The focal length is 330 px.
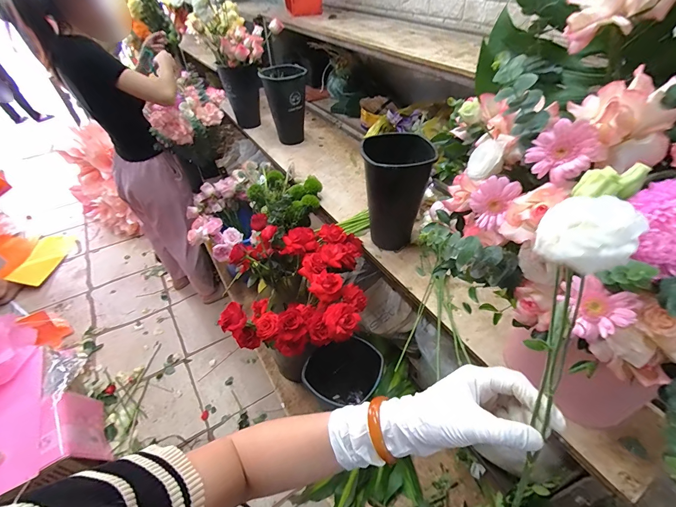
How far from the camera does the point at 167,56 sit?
4.057 feet

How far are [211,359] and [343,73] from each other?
5.476 feet

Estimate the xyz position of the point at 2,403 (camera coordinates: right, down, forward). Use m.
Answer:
(-1.415, 0.634, 1.378)

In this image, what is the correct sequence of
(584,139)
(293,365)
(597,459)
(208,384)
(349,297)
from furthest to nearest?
(208,384), (293,365), (349,297), (597,459), (584,139)

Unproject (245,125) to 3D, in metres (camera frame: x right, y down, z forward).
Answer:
(-0.482, -0.667, 1.703)

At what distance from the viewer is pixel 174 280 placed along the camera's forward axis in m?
2.091

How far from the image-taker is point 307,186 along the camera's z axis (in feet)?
3.815

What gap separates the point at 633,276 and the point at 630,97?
0.178 meters

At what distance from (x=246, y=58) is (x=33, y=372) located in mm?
1707

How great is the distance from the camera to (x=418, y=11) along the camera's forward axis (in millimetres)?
1457

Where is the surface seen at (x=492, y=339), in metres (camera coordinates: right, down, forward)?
(0.355, 0.198, 0.753)

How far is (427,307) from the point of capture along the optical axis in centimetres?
82.8

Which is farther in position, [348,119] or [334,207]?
[348,119]

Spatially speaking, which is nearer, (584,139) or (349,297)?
(584,139)

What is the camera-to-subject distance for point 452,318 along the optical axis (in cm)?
79.2

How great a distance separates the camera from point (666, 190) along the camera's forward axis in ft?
1.018

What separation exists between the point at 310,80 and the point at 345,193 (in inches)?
42.29

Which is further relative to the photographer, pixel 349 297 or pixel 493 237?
pixel 349 297

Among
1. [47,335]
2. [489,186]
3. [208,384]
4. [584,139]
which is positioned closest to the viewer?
[584,139]

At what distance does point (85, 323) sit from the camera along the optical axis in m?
2.114

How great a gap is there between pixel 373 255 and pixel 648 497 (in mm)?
782

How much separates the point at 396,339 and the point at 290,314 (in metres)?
0.413

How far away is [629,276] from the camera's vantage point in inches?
11.53
